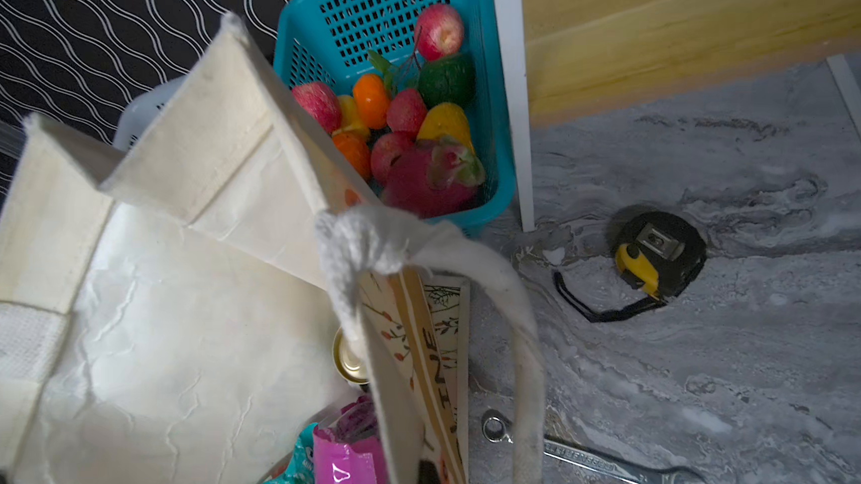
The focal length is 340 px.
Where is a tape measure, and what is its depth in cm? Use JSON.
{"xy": [659, 251], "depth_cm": 29.0}
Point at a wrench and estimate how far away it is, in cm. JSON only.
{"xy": [659, 481], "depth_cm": 27.6}
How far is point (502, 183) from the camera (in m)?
0.275
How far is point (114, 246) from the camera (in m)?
0.162
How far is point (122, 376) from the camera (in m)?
0.196
